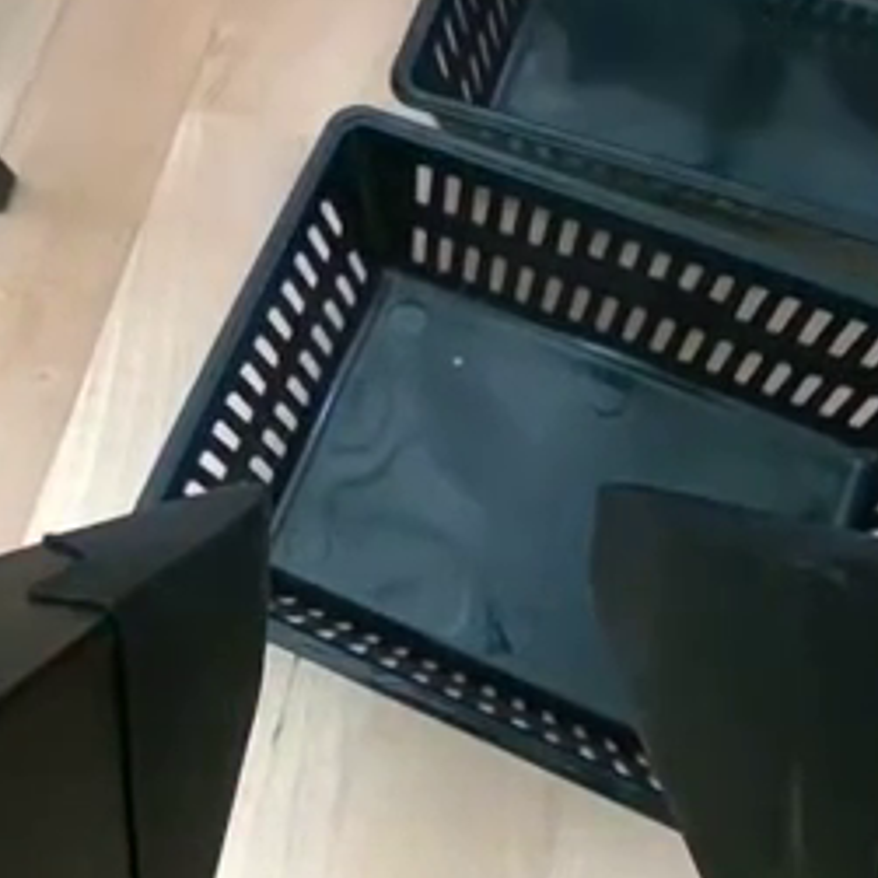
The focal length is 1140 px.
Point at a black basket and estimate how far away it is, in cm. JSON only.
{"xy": [505, 348], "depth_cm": 29.5}
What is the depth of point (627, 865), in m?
0.25
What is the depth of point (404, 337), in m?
0.30
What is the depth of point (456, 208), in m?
0.27
